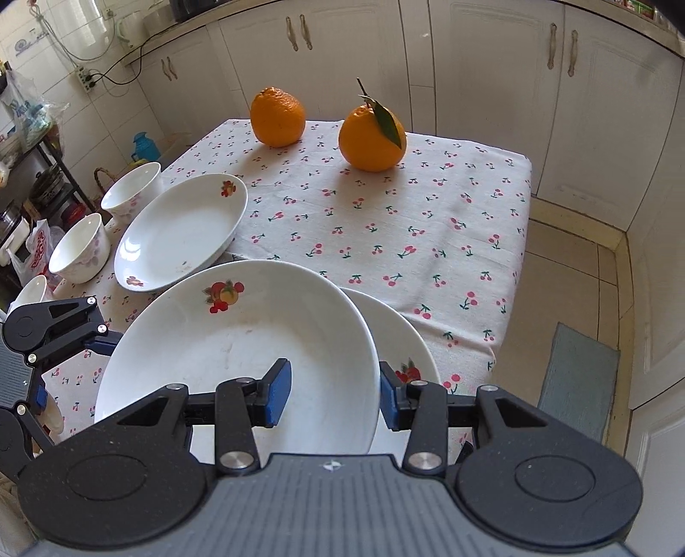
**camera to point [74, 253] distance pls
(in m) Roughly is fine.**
0.36 metres.

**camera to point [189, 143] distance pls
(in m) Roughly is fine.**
1.63 metres.

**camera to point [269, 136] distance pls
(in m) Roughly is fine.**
0.41 metres.

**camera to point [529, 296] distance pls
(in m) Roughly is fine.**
0.81 metres.

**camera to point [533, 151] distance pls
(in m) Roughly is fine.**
0.77 metres.

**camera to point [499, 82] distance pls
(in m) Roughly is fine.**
0.67 metres.

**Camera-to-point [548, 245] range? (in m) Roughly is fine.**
0.89 metres.

